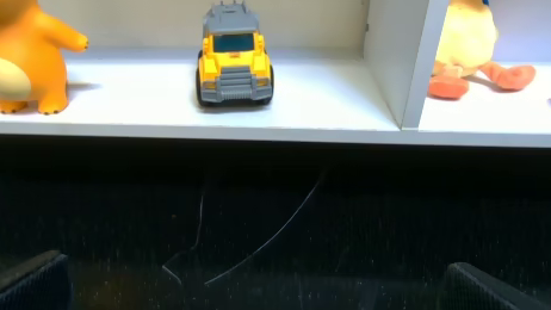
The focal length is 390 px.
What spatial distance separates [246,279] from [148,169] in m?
0.182

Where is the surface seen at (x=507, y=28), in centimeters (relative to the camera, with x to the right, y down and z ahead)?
(23.7, -13.0, 42.5)

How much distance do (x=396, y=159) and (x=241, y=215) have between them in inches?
7.44

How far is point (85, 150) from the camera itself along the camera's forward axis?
0.430m

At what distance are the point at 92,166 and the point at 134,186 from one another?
67 millimetres

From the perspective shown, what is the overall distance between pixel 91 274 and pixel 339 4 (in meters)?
0.369

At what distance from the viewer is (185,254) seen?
0.302m

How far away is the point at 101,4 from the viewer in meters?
0.437

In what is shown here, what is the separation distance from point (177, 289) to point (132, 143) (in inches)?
8.98

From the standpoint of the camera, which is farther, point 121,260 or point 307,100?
point 307,100

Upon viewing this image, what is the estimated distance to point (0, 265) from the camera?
0.283 m

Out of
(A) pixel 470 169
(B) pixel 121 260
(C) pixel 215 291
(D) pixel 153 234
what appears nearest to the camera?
(C) pixel 215 291

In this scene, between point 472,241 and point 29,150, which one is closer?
point 472,241

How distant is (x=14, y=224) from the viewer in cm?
32.2

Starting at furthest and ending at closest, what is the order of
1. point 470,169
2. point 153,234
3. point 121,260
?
point 470,169 > point 153,234 > point 121,260

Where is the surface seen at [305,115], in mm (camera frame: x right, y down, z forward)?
(23, -32, 316)

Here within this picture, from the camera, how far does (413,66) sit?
11.11 inches

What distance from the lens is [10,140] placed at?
447 millimetres

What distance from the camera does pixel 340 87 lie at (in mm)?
364

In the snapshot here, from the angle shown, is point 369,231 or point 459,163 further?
point 459,163

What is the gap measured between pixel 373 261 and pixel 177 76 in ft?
0.821

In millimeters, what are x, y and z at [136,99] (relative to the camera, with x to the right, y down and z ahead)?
(-125, -50, 336)

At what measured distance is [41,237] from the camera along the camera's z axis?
1.019ft
